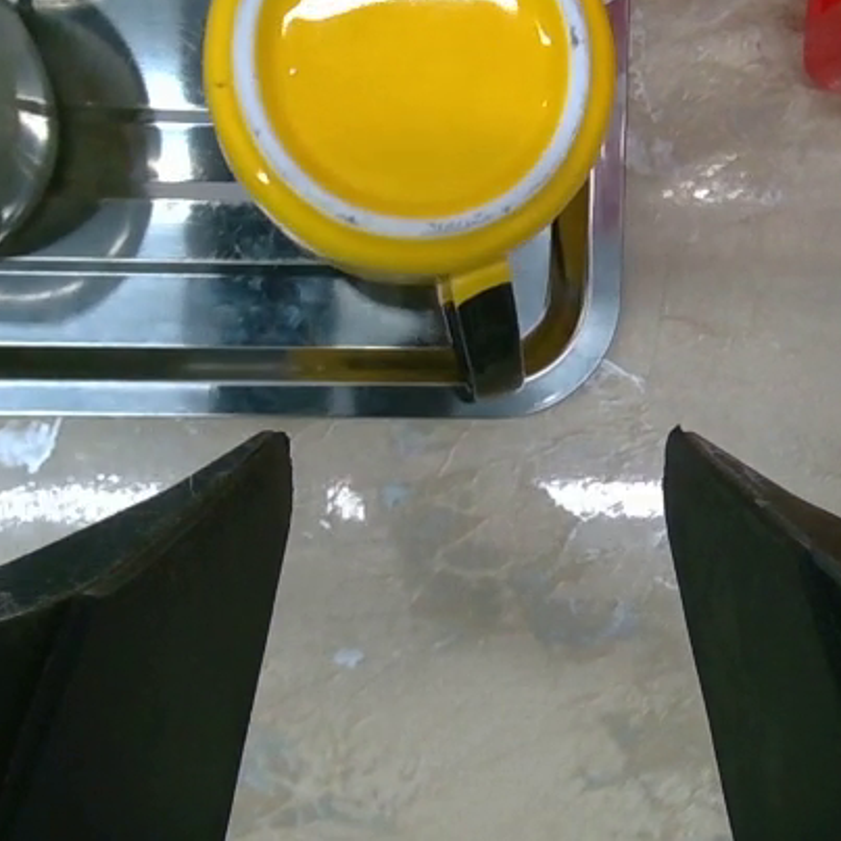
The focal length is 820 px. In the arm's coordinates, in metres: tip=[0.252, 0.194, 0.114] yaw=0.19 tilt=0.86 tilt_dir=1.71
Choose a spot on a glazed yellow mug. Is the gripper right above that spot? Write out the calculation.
Glazed yellow mug: pixel (410, 57)
Going straight down, the gripper lands at: (462, 407)
Offset right in the picture ≈ -0.012 m
Offset up in the picture ≈ 0.075 m
Picture right, in the arm's axes = (cos(yaw), sin(yaw)) = (cos(0.19), sin(0.19)) = (0.982, 0.189)
Picture up, in the arm's axes = (-sin(yaw), cos(yaw)) = (-0.189, 0.982)
Move = offset right × picture right + offset up × picture up = -0.012 × (0.982, 0.189) + 0.075 × (-0.189, 0.982) = (-0.026, 0.071) m
Goal = tip + move = (0.252, 0.194) + (-0.026, 0.071) = (0.226, 0.265) m
Length of the move = √((-0.026)² + 0.071²) = 0.076 m
Lined up (within 0.02 m)? 0.076 ≥ 0.02, so no
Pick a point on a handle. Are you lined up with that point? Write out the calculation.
Handle: pixel (478, 307)
Going straight down, the gripper lands at: (462, 407)
Offset right in the picture ≈ 0.002 m
Offset up in the picture ≈ 0.027 m
Picture right, in the arm's axes = (cos(yaw), sin(yaw)) = (cos(0.19), sin(0.19)) = (0.982, 0.189)
Picture up, in the arm's axes = (-sin(yaw), cos(yaw)) = (-0.189, 0.982)
Move = offset right × picture right + offset up × picture up = 0.002 × (0.982, 0.189) + 0.027 × (-0.189, 0.982) = (-0.003, 0.027) m
Goal = tip + move = (0.252, 0.194) + (-0.003, 0.027) = (0.249, 0.221) m
Length of the move = √((-0.003)² + 0.027²) = 0.027 m
Lined up (within 0.02 m)? 0.027 ≥ 0.02, so no
